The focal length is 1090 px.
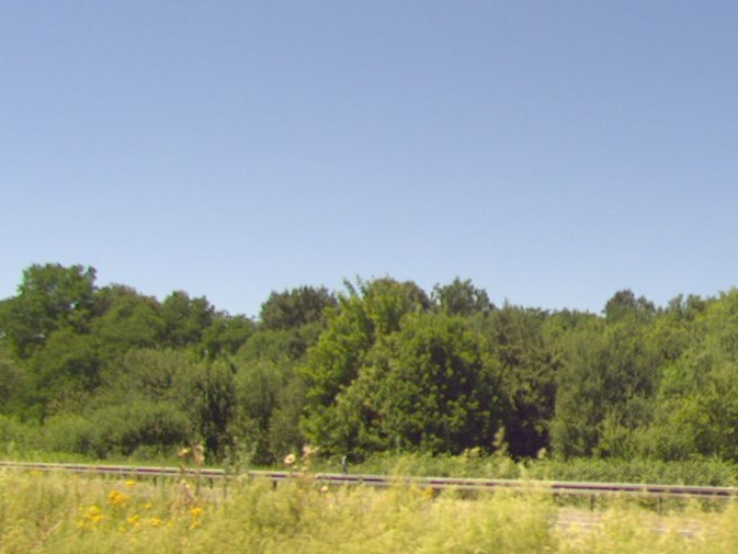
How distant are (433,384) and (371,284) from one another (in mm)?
10094

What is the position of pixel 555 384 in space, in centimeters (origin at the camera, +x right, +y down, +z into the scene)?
(1037, 571, 5997)

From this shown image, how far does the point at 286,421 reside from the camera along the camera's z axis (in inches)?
2563

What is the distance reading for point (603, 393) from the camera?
163 feet

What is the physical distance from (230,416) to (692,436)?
48.0 metres

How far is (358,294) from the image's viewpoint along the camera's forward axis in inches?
2510

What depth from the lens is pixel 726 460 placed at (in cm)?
3310

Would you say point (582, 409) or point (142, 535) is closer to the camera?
point (142, 535)

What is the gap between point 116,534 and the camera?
8.16m

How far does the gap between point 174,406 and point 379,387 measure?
26.8m

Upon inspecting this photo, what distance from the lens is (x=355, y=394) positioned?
194 ft

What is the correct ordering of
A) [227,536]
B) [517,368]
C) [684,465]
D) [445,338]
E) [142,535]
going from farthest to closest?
[517,368], [445,338], [684,465], [142,535], [227,536]

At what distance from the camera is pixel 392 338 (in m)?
63.3

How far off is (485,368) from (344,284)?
425 inches

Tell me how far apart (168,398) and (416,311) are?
987 inches

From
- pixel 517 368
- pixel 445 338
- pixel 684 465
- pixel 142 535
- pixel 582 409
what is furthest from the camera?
pixel 517 368

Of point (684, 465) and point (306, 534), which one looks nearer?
point (306, 534)

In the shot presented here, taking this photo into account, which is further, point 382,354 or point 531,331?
point 531,331

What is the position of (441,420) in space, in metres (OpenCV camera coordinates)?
(3.81, 7.28, 57.11)

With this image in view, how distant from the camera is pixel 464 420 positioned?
54783 mm

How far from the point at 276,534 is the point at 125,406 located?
3048 inches

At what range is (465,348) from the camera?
187 feet

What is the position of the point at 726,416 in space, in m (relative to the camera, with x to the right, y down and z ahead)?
(10.53, 3.91, 31.04)
